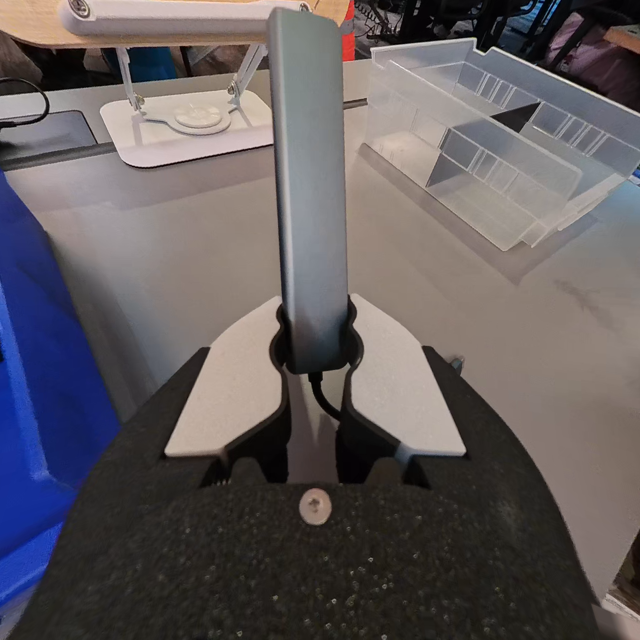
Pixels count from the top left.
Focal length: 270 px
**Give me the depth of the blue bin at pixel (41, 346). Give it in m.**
0.125 m.

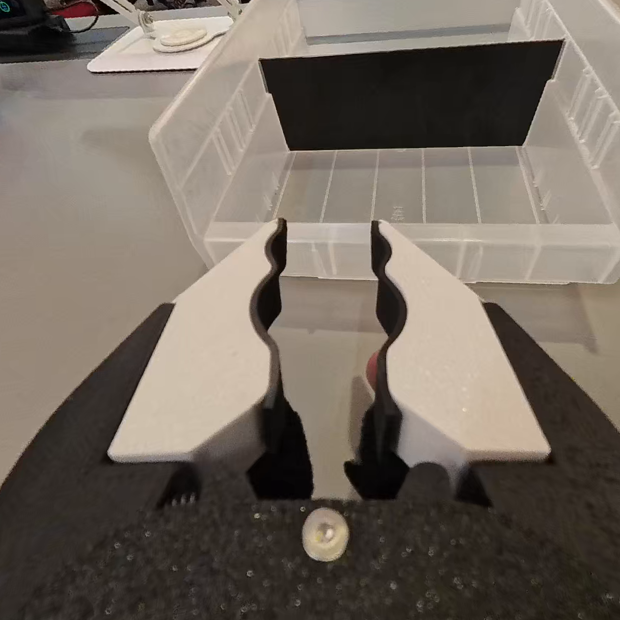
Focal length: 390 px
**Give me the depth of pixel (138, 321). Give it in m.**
0.242 m.

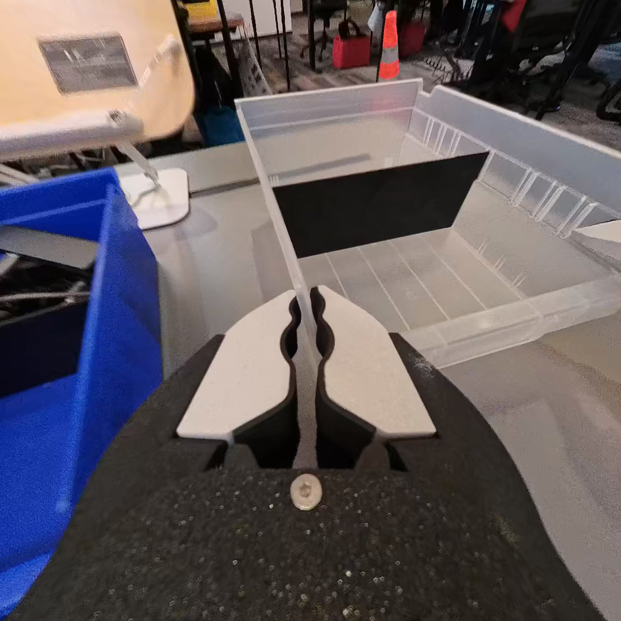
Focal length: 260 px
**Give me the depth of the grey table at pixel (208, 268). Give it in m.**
0.306 m.

